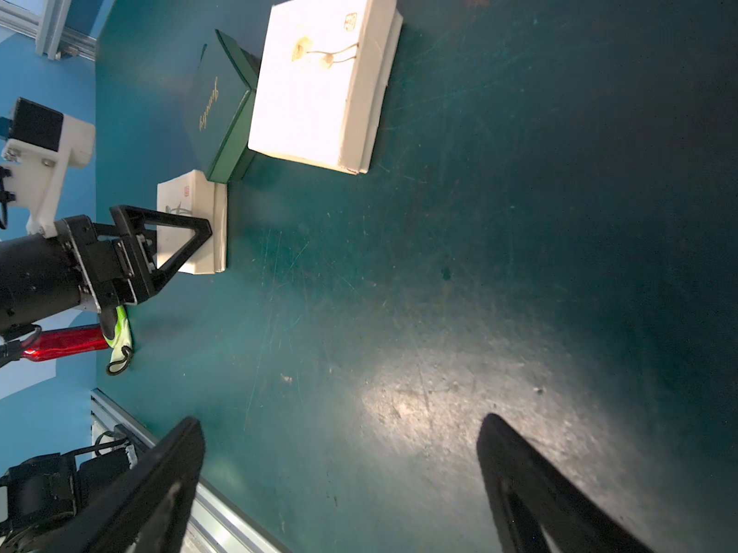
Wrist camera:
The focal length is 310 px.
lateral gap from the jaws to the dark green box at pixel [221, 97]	Left: 90 millimetres.
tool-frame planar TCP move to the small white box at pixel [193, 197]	Left: 126 millimetres; up: 17 millimetres.
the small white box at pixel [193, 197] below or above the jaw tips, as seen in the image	Above.
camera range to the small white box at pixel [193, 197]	277 millimetres.
